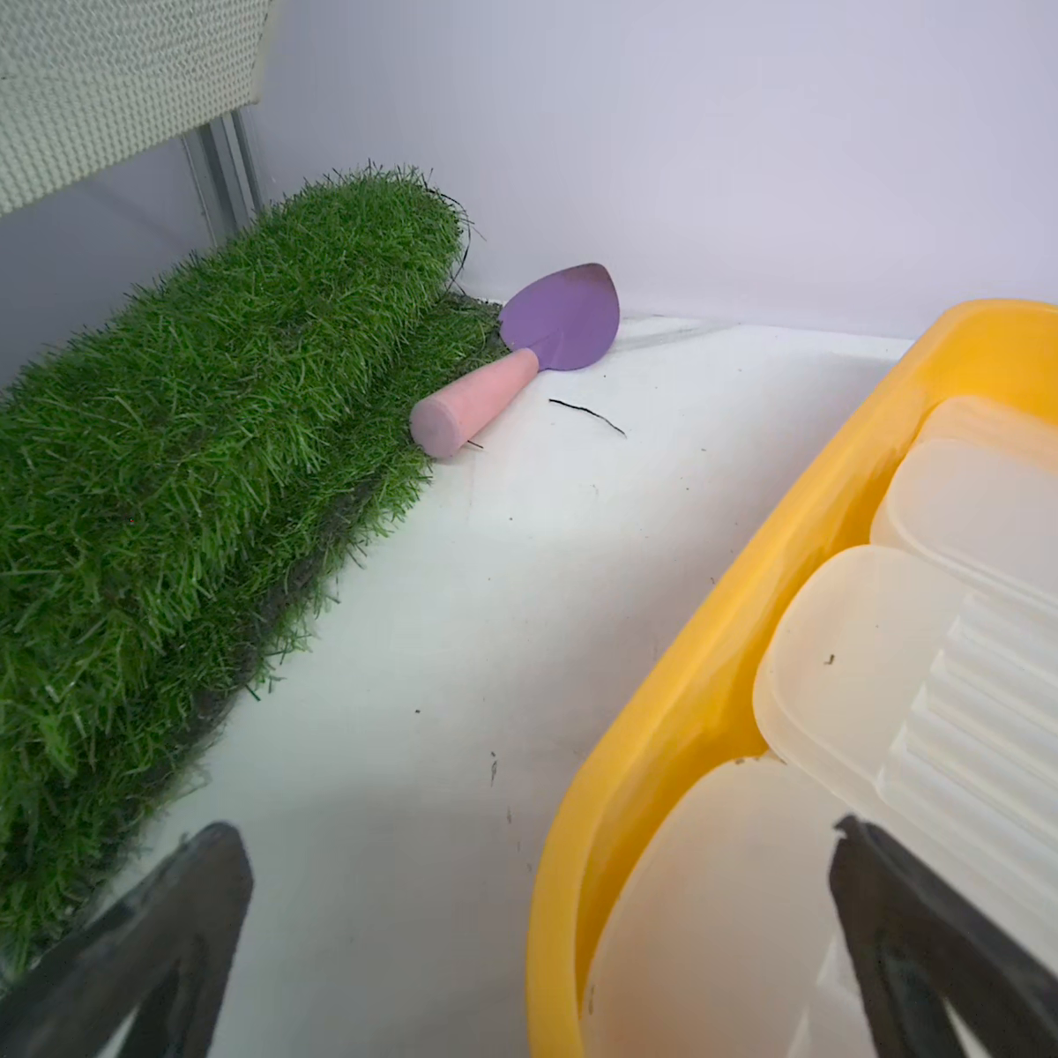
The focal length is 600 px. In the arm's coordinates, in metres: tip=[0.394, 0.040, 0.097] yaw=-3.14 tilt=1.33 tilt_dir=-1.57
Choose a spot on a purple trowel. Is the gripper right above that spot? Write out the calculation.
Purple trowel: pixel (561, 314)
Where the gripper would land: (551, 874)
Error right in the image ≈ 0.007 m
Error up in the image ≈ 0.323 m
Image right, in the arm's axes = (cos(yaw), sin(yaw)) = (cos(-3.14), sin(-3.14)) = (-1.000, -0.002)
Image up, in the arm's axes = (-sin(yaw), cos(yaw)) = (0.002, -1.000)
Move = error right · image right + error up · image up = 0.007 · (-1.000, -0.002) + 0.323 · (0.002, -1.000) = (-0.006, -0.323) m
Target = tip + move = (0.394, 0.040) + (-0.006, -0.323) = (0.388, -0.283) m
Distance to move = √((-0.006)² + (-0.323)²) = 0.323 m
Lined up (within 0.02 m)? 0.323 ≥ 0.02, so no
